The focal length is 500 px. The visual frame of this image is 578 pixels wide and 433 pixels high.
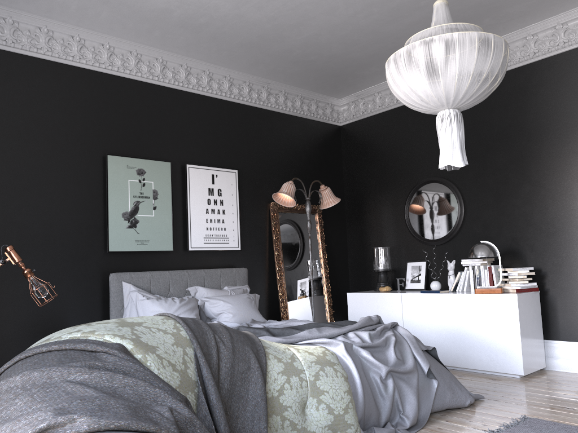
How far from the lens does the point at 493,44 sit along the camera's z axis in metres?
2.97

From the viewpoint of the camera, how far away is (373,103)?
753 centimetres

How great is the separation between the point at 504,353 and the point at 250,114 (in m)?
4.33

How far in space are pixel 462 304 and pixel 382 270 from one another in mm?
1505

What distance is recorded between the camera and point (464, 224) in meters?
6.43

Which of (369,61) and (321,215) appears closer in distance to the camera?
(369,61)

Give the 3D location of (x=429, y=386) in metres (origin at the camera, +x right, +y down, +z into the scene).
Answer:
(1.15, 1.31, 4.09)

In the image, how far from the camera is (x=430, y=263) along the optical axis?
6389 mm

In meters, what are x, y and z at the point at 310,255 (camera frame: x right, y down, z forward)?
(0.28, 0.37, 6.45)

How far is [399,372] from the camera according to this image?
3.94m

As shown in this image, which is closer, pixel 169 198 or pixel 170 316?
pixel 170 316

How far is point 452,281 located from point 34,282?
460cm

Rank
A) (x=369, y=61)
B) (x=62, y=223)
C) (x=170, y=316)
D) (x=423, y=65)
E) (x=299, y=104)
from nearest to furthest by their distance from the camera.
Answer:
(x=170, y=316), (x=423, y=65), (x=62, y=223), (x=369, y=61), (x=299, y=104)

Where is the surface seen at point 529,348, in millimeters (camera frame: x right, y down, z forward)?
(2550, 1299, 5313)

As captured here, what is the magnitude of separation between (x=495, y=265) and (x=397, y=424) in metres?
2.79

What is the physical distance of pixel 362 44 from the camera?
238 inches

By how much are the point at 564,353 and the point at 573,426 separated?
2.03 meters

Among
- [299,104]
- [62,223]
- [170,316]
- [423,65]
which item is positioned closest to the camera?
[170,316]

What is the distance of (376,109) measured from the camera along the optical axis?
7.51 m

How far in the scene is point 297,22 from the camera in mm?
5409

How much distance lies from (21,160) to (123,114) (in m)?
1.23

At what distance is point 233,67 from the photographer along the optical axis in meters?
6.54

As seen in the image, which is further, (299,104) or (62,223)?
(299,104)
